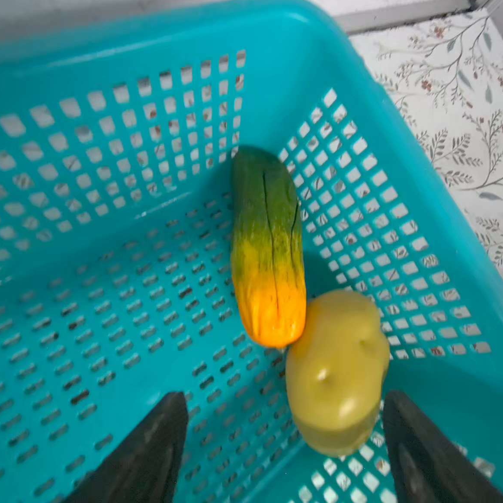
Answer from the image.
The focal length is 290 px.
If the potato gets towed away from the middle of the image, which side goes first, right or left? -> right
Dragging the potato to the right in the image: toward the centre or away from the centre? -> away from the centre
